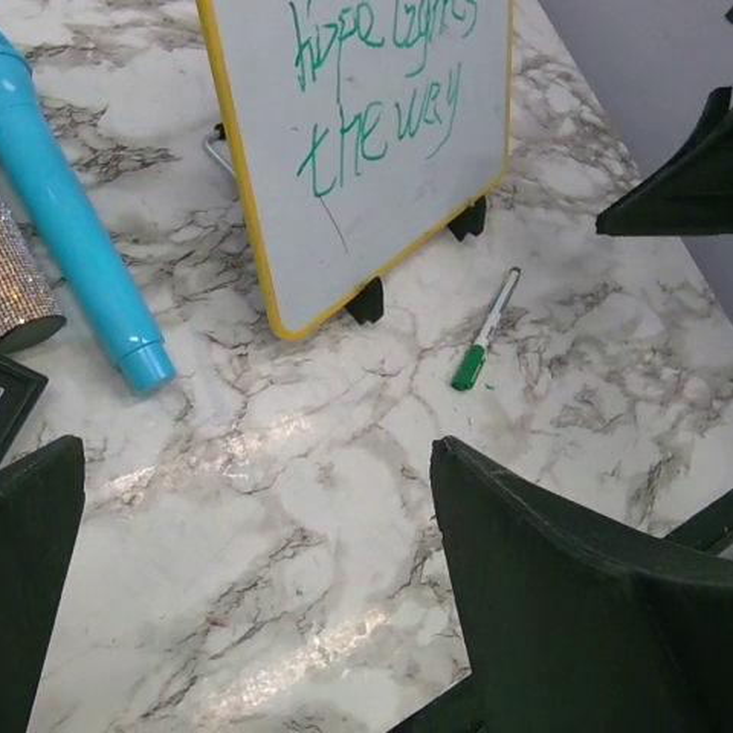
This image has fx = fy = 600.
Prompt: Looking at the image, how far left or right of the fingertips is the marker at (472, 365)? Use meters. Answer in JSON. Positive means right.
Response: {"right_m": 0.144}

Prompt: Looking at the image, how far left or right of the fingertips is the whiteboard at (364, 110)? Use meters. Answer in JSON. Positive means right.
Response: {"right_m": 0.053}

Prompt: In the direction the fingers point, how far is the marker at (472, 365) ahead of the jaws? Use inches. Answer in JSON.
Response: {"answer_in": 8.1}

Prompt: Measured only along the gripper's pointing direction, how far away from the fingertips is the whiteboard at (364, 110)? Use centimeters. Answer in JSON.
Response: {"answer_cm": 26.3}

